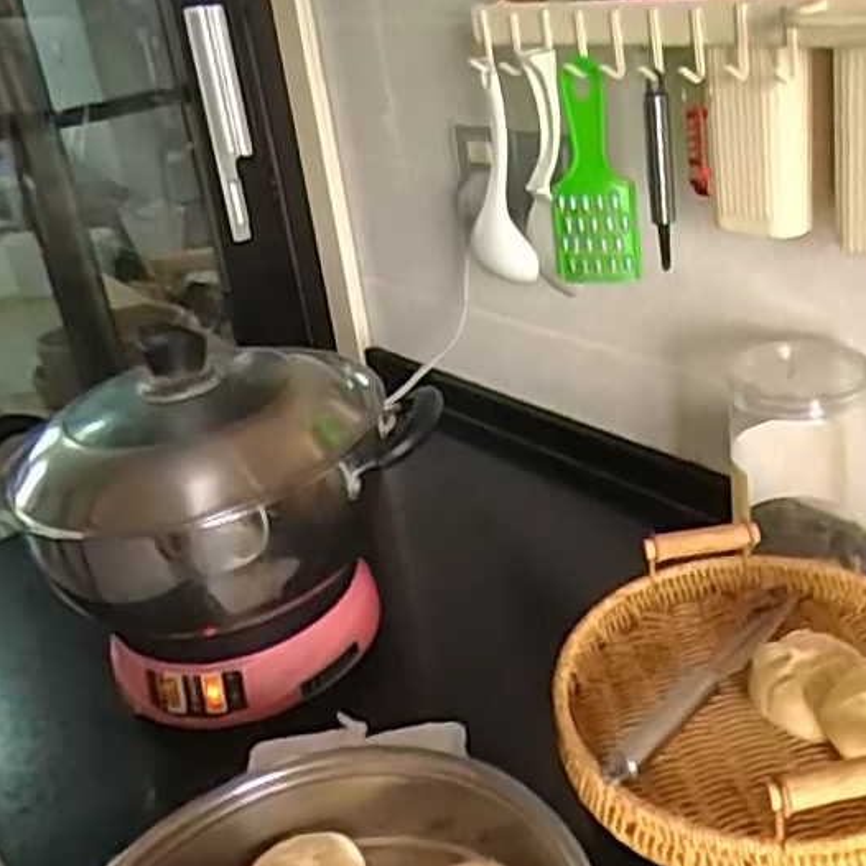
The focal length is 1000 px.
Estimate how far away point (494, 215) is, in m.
0.817
